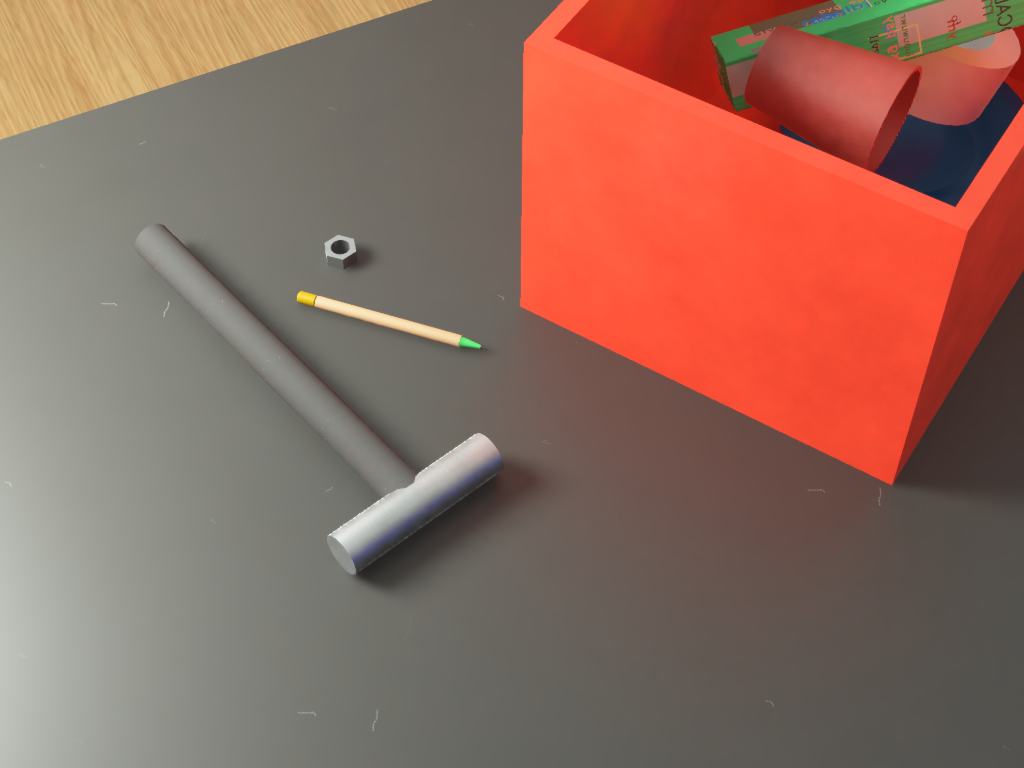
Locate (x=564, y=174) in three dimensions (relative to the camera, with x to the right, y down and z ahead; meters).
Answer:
(0.030, -0.121, 1.032)

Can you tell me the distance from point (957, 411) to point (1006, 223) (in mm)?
143

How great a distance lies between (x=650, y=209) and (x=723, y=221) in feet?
0.156

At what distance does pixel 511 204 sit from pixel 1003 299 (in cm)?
32.7

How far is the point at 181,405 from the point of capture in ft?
3.599

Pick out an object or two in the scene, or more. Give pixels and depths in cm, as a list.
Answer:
- nut (340, 246): 117.3 cm
- hammer (327, 415): 106.2 cm

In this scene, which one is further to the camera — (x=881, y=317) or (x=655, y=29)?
(x=655, y=29)

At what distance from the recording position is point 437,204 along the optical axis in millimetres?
1203

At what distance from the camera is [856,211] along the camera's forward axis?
3.027ft

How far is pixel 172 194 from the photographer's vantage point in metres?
1.208

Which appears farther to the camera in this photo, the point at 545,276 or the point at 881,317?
the point at 545,276

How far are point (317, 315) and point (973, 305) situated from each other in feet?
1.329

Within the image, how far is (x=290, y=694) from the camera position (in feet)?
3.198

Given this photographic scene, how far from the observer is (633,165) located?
0.994 meters

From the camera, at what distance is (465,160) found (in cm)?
122.9

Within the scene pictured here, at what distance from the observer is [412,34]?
1.309 metres

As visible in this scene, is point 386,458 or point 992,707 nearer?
point 992,707

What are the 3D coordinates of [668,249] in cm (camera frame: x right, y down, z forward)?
(9.0, -7.7, 102.7)
